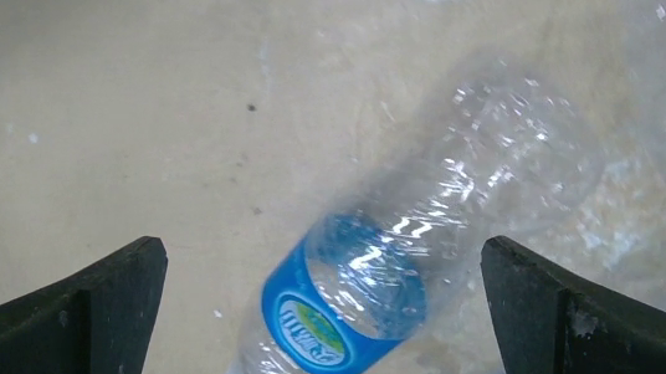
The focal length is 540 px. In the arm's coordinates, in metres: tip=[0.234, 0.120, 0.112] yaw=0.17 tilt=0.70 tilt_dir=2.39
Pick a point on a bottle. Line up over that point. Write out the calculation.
Bottle: pixel (506, 168)
Spot straight below the gripper: (430, 154)
Error right in the picture ≈ 0.032 m
Error up in the picture ≈ -0.001 m
Picture right, in the arm's axes = (cos(yaw), sin(yaw)) = (cos(0.17), sin(0.17)) = (0.986, 0.169)
Picture up, in the arm's axes = (-sin(yaw), cos(yaw)) = (-0.169, 0.986)
Move = error right × picture right + error up × picture up = 0.032 × (0.986, 0.169) + (-0.001) × (-0.169, 0.986) = (0.032, 0.004) m
New position = tip + move = (0.234, 0.120) + (0.032, 0.004) = (0.266, 0.124) m
Length of the move = √(0.032² + 0.004²) = 0.032 m
Lined up to begin with (within 0.02 m)? 0.032 ≥ 0.02, so no
